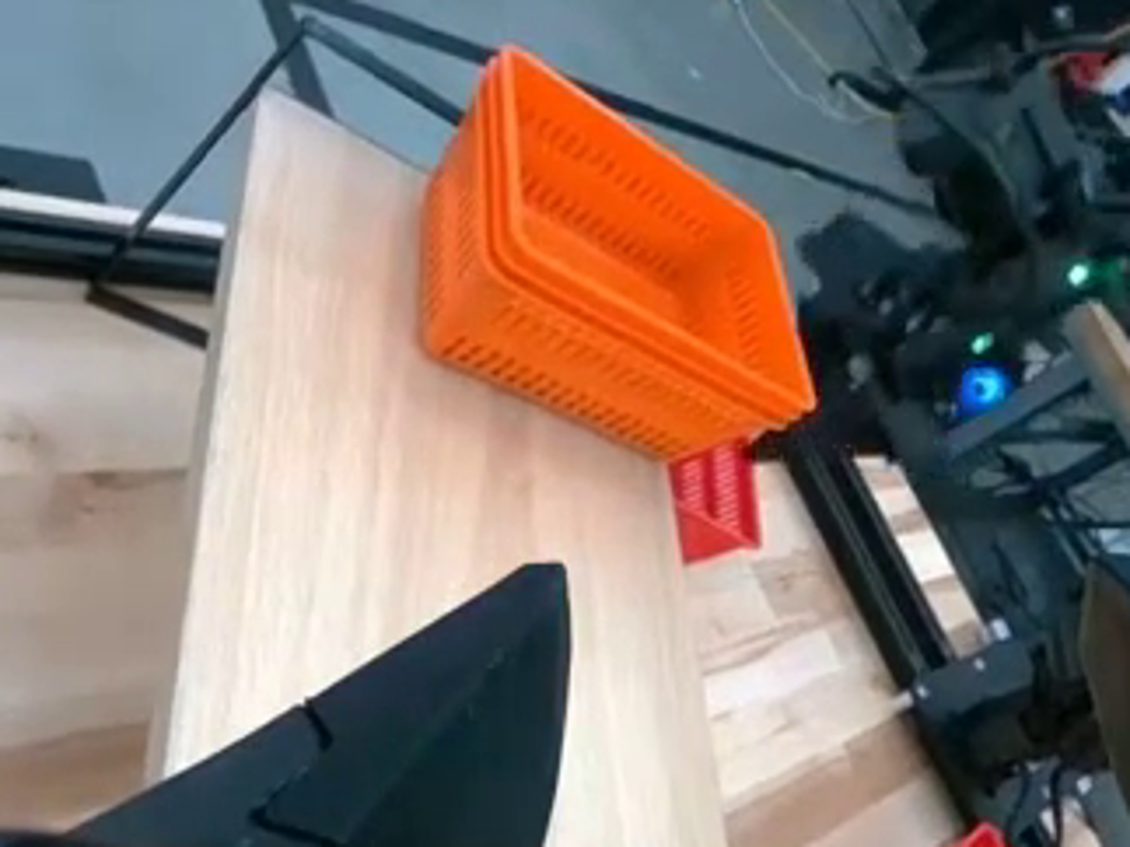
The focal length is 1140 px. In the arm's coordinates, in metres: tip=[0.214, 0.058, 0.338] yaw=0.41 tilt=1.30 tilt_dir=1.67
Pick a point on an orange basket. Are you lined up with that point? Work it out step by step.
Orange basket: at (606, 292)
Where the gripper would land if it went straight down: below the image
Error right in the image ≈ 0.077 m
Error up in the image ≈ 0.247 m
Image right, in the arm's axes = (cos(yaw), sin(yaw)) = (cos(0.41), sin(0.41)) = (0.917, 0.399)
Image up, in the arm's axes = (-sin(yaw), cos(yaw)) = (-0.399, 0.917)
Move = error right × image right + error up × image up = 0.077 × (0.917, 0.399) + 0.247 × (-0.399, 0.917) = (-0.028, 0.257) m
Goal = tip + move = (0.214, 0.058) + (-0.028, 0.257) = (0.186, 0.315) m
Length of the move = √((-0.028)² + 0.257²) = 0.259 m
Lined up (within 0.02 m)? 0.259 ≥ 0.02, so no
